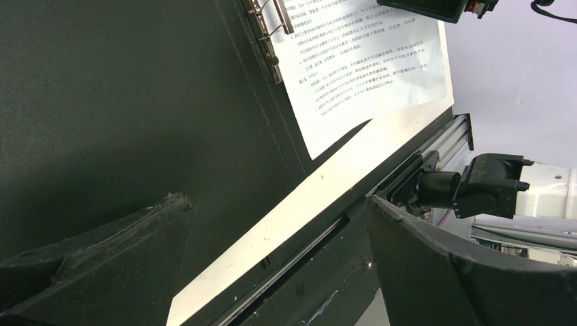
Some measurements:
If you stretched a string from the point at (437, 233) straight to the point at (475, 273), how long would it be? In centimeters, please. I'd say 3.1 cm.
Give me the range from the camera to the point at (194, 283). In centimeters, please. Estimated at 23.9 cm.
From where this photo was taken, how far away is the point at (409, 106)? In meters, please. That's 0.490 m.
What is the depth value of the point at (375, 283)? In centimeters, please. 42.6 cm, roughly.
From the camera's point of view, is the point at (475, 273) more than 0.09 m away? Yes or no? No
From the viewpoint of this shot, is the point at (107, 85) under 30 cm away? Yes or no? Yes
